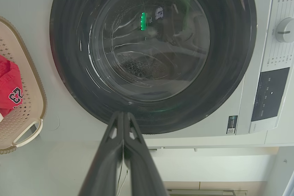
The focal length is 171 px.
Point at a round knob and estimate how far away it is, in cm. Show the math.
Position in the image: (288, 30)
Endpoints: (286, 42), (291, 17)
Size in the image = √((291 − 286)² + (42 − 17)²) = 25 px
Physical size ≈ 5.3 cm
Distance from the camera = focal length × physical size ÷ size in the image = 171 × 5.3 ÷ 25 = 36.3 cm
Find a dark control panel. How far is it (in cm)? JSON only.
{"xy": [270, 93], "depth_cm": 44.8}
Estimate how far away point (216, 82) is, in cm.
42.1
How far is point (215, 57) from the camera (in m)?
0.409
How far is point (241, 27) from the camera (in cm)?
35.0
